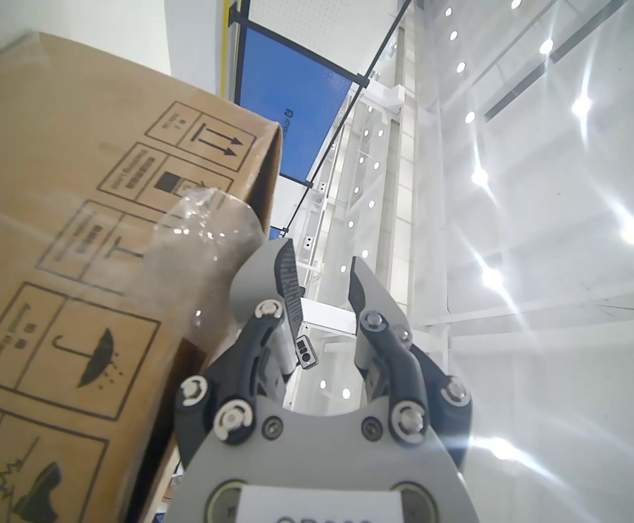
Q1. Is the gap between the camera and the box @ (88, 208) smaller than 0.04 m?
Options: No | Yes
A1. No

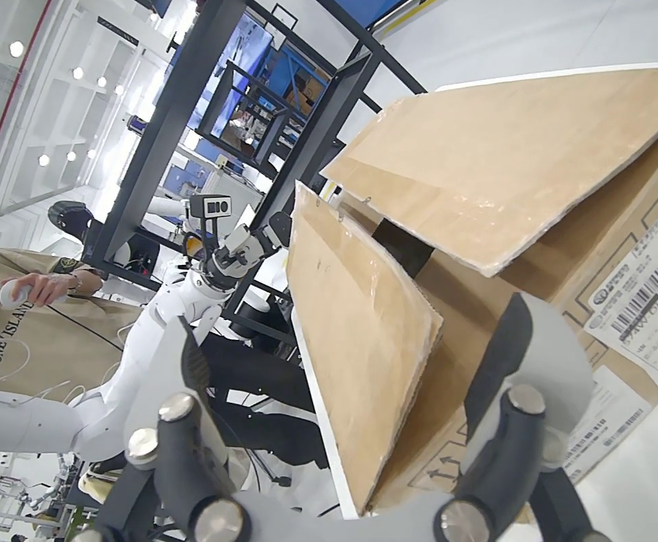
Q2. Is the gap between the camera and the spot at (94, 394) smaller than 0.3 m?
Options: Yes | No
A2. No

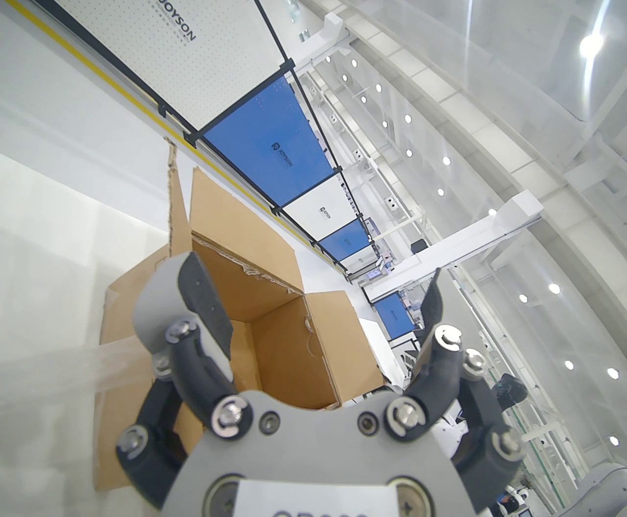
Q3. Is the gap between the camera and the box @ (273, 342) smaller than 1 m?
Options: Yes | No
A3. Yes

